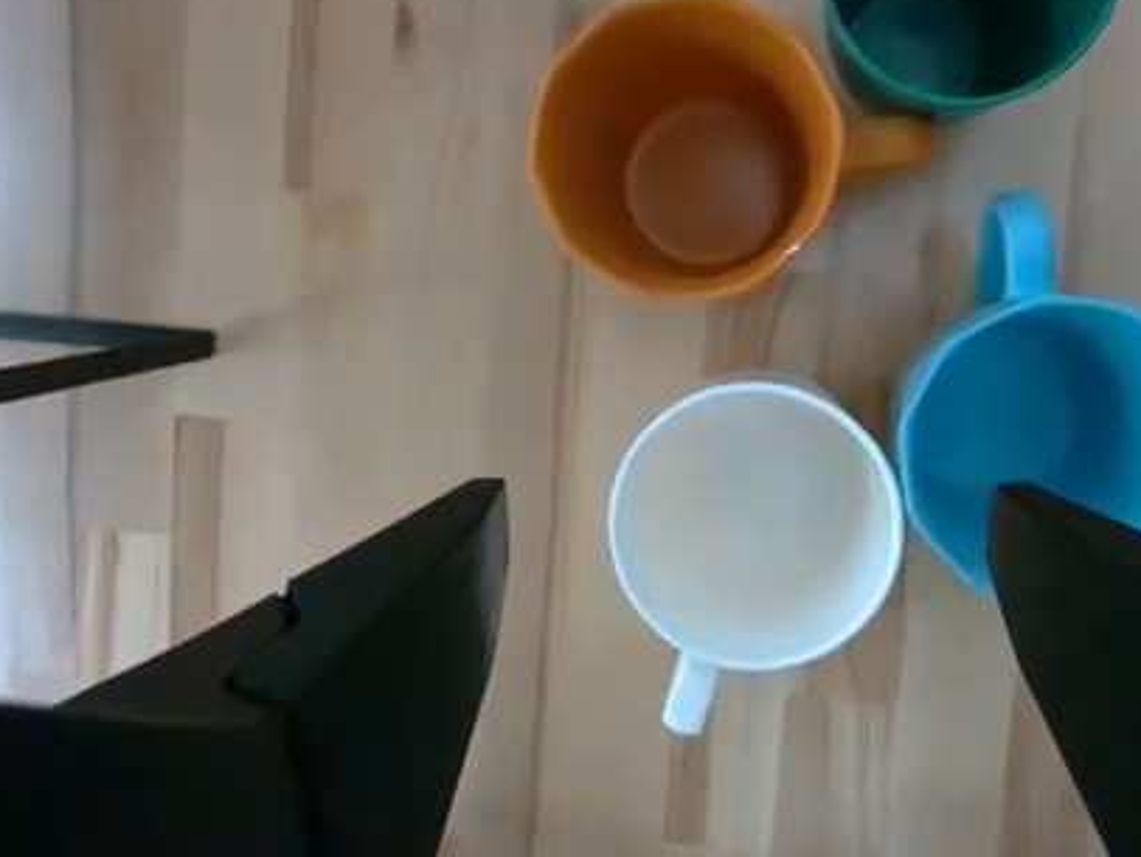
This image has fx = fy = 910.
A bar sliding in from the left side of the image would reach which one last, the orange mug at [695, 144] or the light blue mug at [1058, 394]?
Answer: the light blue mug
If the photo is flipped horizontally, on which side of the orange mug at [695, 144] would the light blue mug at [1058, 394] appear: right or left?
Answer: left
